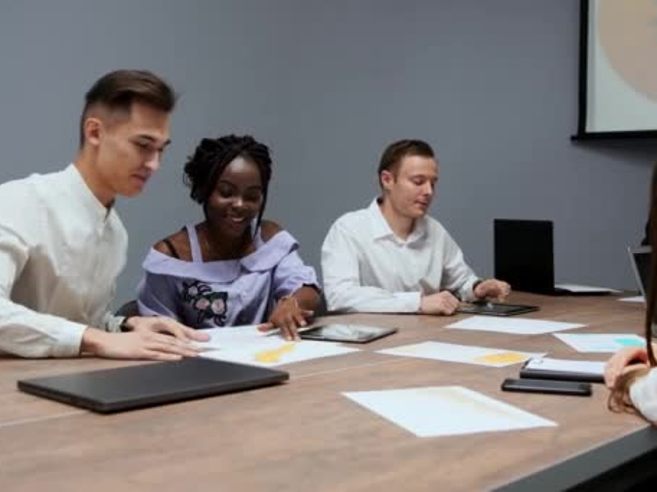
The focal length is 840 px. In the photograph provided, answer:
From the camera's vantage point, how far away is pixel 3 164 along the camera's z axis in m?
3.12

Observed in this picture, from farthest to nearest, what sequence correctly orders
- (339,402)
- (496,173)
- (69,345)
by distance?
(496,173) → (69,345) → (339,402)

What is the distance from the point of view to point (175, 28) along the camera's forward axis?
11.7ft

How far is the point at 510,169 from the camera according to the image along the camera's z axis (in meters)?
3.80

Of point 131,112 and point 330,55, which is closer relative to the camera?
point 131,112

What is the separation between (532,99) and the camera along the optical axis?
12.3 ft

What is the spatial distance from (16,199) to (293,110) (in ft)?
7.58

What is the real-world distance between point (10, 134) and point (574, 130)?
2.30 meters

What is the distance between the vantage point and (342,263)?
112 inches

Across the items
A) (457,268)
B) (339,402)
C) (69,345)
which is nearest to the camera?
(339,402)

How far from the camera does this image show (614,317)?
92.8 inches

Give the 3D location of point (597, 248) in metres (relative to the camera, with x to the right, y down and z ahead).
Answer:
(1.18, 0.01, 3.64)

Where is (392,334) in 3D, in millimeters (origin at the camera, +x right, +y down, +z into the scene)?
(159, 219, 2085)

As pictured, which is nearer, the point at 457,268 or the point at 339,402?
the point at 339,402

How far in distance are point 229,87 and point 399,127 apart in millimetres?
828

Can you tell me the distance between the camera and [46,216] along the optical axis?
74.8 inches

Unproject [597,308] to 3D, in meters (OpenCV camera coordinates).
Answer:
(0.82, 0.19, 2.55)

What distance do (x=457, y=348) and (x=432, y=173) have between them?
123 cm

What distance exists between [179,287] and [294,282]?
34cm

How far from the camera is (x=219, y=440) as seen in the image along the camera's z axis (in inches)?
43.2

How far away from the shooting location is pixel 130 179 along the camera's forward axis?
2028 millimetres

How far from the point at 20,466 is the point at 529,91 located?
3173mm
